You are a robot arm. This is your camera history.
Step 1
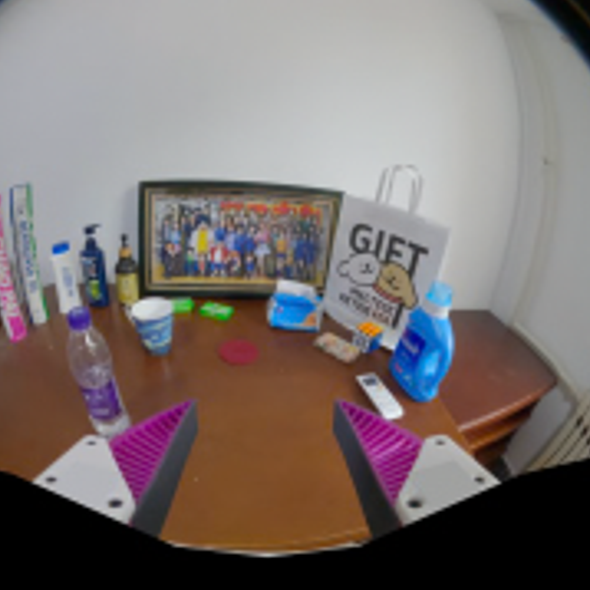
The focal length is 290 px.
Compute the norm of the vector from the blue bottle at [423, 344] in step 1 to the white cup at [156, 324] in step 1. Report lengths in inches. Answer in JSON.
{"result_in": 21}
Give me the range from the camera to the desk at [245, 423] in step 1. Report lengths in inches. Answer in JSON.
{"result_in": 18}
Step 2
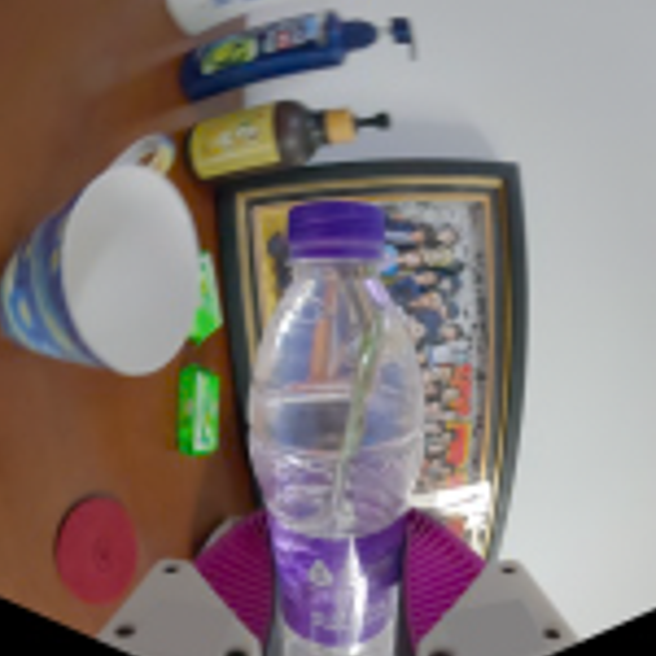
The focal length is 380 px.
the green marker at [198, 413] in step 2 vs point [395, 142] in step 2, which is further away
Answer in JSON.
{"result": "point [395, 142] in step 2"}
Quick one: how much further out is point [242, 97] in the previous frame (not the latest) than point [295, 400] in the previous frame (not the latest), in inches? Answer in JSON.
{"result_in": 6}
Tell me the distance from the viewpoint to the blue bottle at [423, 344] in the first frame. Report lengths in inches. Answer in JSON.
{"result_in": 21}
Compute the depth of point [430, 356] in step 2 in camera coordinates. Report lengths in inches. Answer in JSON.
{"result_in": 17}
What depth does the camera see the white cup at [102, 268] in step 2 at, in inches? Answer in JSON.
{"result_in": 5}
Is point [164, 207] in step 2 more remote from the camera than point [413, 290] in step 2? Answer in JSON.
{"result": false}
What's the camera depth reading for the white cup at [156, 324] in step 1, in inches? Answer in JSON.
{"result_in": 21}
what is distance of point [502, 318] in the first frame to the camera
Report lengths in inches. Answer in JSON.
{"result_in": 45}
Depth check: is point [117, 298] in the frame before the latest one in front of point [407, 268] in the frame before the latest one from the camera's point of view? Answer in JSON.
{"result": false}
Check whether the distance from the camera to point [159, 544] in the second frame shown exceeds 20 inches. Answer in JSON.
{"result": false}
